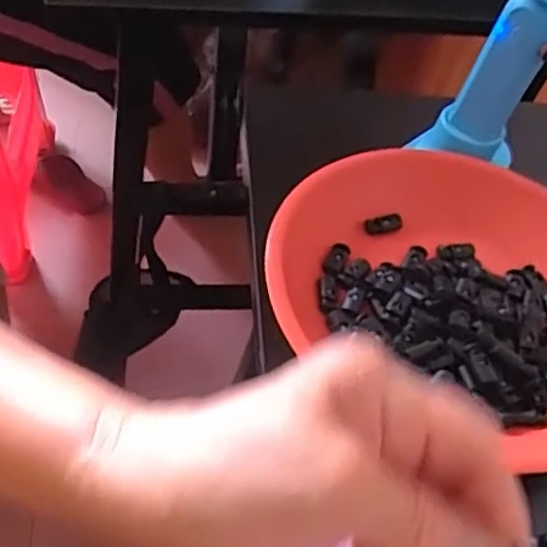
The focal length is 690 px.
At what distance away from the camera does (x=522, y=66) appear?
1.331ft

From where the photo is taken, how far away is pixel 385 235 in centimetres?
42.5

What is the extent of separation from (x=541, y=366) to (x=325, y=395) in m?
0.203

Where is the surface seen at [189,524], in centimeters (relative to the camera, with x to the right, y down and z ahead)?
(-2.5, 7.3, 19.9)

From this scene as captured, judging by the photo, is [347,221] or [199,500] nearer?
[199,500]

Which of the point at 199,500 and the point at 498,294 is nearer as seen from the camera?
the point at 199,500

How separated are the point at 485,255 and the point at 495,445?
8.34 inches

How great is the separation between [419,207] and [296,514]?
0.268 m

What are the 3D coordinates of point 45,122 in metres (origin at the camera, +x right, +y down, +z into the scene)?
(-0.474, -0.314, 1.388)

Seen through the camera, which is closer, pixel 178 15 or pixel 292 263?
pixel 292 263

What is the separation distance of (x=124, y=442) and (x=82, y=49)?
793mm

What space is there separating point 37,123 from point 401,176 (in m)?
1.093

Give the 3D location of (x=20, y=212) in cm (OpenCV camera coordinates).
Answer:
(-48.1, -11.6, 125.6)

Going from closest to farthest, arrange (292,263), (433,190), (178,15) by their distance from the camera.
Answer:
(292,263)
(433,190)
(178,15)

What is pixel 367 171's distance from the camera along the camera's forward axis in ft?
1.390

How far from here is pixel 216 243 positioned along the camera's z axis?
120.0 cm

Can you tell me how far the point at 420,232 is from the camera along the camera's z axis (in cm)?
42.2

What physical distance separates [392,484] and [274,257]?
187 millimetres

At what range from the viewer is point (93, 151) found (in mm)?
1522

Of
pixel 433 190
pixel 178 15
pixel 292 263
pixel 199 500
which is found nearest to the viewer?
pixel 199 500

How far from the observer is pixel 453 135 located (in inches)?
17.82

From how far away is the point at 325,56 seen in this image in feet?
2.321

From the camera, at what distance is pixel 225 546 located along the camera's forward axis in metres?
0.200
